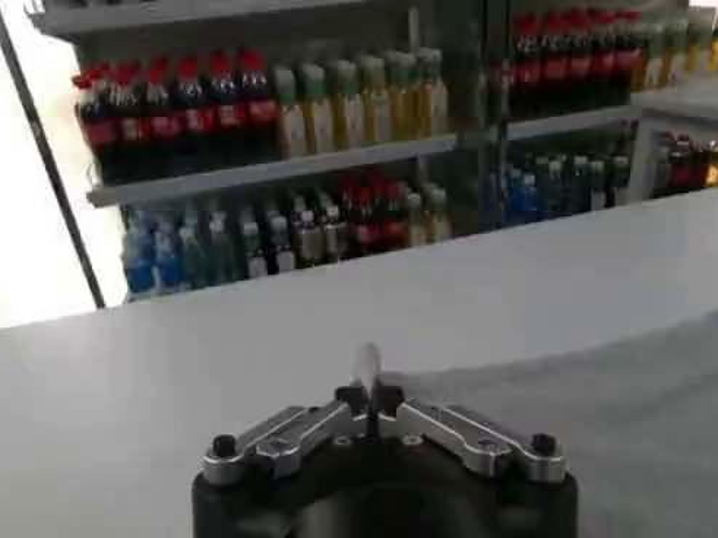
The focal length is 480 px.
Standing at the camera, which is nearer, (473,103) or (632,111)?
(473,103)

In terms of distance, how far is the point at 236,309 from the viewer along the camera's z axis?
1.306 feet

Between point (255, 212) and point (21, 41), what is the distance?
0.949 metres

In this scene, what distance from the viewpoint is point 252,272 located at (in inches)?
48.45

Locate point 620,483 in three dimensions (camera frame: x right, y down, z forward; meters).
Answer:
(0.121, 0.100, 0.226)

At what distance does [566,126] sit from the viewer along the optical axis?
1313 mm

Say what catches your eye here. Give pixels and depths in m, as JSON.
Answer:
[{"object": "shirt", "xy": [689, 395], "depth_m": 0.273}]

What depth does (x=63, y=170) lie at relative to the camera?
1637 millimetres

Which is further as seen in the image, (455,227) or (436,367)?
(455,227)

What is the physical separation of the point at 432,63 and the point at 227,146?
1.734 ft

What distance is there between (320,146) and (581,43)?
2.361ft

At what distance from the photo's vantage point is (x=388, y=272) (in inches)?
17.21

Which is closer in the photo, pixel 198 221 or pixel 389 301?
pixel 389 301

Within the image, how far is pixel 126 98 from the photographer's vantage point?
3.375ft

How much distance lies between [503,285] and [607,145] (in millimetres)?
1353

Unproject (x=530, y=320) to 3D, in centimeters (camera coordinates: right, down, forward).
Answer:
(12.2, 3.7, 35.1)

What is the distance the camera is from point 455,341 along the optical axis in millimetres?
336

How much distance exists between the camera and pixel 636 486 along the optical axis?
22.4 centimetres
